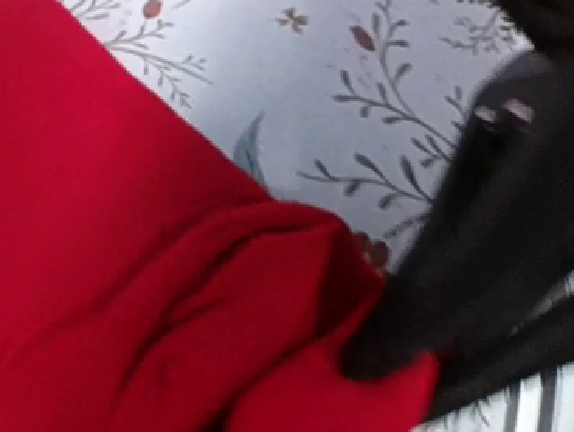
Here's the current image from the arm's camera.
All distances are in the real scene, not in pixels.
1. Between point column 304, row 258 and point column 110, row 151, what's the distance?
2.0 in
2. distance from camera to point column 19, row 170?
4.1 in
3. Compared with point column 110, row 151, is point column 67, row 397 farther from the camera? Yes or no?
no
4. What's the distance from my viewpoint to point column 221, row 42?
5.8 in
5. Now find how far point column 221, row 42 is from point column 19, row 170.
2.7 in
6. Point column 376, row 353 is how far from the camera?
3.8 in
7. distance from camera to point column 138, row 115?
4.8 in
